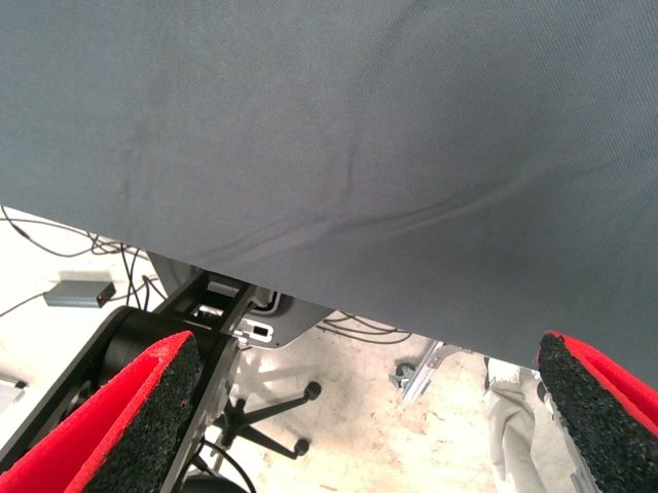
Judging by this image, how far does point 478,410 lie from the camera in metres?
1.601

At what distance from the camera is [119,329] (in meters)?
0.511

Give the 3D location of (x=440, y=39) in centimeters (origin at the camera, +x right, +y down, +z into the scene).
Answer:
(4.7, -9.2, 16.8)

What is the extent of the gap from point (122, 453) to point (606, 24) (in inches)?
8.44

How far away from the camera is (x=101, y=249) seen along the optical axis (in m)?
1.386

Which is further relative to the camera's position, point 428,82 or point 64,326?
point 64,326

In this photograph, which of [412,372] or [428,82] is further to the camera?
[412,372]

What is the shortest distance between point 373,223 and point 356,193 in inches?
0.77

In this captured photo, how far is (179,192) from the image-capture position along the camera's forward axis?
0.220 metres

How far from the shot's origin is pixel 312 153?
0.201m

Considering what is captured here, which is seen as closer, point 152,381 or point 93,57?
point 152,381

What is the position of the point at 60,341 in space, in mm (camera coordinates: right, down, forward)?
(-1118, 363, 1616)

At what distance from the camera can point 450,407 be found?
63.60 inches

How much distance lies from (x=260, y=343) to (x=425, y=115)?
95.9 centimetres

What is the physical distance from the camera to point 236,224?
22.6 centimetres

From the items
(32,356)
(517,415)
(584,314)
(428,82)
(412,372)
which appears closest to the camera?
(428,82)

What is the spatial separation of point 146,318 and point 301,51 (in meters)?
0.469

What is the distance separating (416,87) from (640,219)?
13.2 centimetres

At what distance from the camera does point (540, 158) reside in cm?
18.9

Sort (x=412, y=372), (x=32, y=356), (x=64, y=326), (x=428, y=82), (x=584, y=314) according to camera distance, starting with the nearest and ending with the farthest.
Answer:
(x=428, y=82), (x=584, y=314), (x=412, y=372), (x=64, y=326), (x=32, y=356)

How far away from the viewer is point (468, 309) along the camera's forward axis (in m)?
0.238

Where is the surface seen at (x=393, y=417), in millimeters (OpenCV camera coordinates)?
(266, 704, 1693)

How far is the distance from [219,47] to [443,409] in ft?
5.583
